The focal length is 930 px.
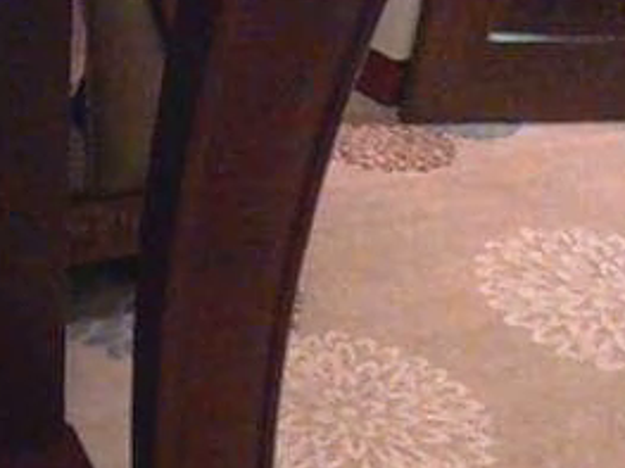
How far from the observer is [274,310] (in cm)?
42.0

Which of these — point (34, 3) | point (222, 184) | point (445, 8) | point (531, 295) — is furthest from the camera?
point (445, 8)

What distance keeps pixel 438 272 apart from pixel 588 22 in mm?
850

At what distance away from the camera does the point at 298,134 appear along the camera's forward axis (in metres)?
0.372

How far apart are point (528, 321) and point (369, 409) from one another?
0.342 m

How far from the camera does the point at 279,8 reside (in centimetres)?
33.2

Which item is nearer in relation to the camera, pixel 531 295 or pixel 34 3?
pixel 34 3

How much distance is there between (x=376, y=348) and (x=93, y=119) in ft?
1.488

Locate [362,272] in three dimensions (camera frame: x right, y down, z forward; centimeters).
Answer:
(7.0, 5.7, 138.8)

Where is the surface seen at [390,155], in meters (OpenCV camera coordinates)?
(0.139, -0.141, 1.816)

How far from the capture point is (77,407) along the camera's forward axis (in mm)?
985

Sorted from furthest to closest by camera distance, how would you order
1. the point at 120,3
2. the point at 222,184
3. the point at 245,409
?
the point at 120,3, the point at 245,409, the point at 222,184

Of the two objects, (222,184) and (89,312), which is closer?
(222,184)

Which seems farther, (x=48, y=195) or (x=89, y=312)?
(x=89, y=312)

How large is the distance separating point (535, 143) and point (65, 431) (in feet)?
4.427

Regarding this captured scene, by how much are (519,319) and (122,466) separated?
0.640m

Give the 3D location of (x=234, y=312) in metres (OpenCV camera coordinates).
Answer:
(-0.034, 0.034, 0.409)

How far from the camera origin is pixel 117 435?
955mm

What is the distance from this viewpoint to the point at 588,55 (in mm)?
2063

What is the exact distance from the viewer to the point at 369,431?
3.441 ft

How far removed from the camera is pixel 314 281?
1329 mm

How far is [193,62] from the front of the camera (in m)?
0.338

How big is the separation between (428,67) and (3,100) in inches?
54.36
